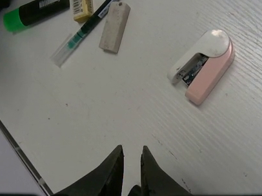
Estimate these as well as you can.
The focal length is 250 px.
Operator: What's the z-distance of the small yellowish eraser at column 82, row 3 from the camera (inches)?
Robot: 11.7
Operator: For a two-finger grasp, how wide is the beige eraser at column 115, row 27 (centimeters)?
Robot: 2.4
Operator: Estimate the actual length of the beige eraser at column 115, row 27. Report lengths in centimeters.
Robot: 5.7
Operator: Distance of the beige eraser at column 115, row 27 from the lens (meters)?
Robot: 0.282
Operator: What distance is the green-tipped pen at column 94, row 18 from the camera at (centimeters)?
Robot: 29.9
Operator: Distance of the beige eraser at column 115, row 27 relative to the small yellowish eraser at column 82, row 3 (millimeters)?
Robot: 55
